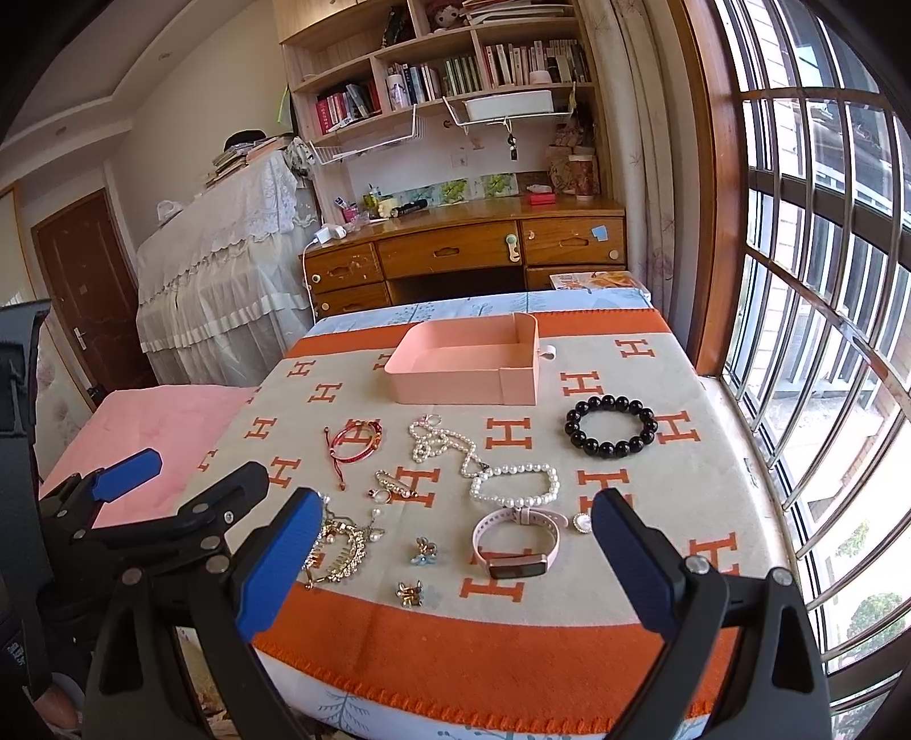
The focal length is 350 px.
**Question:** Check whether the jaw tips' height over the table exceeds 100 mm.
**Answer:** yep

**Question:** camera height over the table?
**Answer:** approximately 253 mm

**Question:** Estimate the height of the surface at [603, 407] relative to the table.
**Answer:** approximately 0 mm

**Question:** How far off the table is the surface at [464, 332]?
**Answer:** approximately 23 mm

